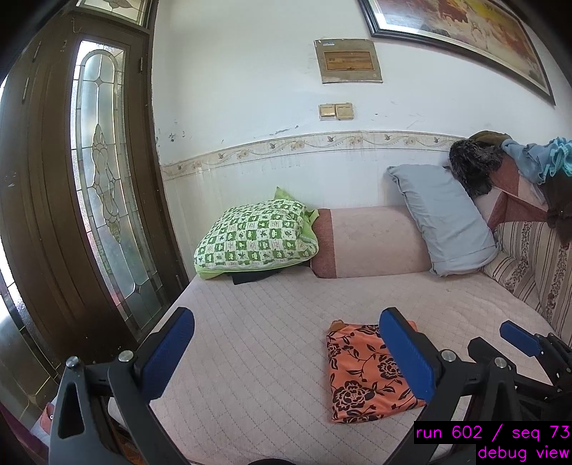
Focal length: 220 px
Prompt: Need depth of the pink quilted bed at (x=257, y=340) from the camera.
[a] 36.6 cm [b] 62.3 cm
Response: b

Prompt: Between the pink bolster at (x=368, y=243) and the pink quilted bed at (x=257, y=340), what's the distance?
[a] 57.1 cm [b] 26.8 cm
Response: a

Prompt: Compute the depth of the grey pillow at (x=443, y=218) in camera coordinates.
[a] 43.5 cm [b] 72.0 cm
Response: b

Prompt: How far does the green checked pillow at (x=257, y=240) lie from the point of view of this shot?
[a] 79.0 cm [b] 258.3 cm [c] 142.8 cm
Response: a

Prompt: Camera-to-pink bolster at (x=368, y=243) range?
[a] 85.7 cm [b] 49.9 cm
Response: a

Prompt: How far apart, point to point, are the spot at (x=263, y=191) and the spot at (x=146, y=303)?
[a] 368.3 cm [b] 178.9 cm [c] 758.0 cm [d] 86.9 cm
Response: d

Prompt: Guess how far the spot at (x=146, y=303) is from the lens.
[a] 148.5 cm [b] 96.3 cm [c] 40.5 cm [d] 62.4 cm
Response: b

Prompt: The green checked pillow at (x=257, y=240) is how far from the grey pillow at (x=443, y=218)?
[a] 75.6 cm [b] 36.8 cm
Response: a

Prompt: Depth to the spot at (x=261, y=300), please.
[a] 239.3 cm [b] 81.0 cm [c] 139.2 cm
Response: b

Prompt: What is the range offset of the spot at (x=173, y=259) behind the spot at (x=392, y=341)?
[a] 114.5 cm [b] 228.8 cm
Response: a

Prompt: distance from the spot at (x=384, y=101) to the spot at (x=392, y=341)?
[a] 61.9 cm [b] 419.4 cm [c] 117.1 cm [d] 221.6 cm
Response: c

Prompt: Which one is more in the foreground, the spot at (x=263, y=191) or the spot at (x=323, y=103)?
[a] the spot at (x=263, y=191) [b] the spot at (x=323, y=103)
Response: b

